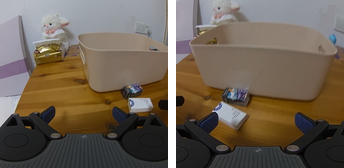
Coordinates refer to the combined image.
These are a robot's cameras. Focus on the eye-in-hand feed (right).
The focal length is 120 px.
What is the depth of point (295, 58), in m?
0.17
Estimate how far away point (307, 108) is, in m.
0.23
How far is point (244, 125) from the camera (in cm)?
20.5
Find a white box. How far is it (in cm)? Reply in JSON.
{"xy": [231, 115], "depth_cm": 20.4}
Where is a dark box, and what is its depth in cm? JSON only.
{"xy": [236, 96], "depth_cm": 22.8}
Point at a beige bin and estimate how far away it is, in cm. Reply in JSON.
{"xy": [264, 62], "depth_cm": 18.3}
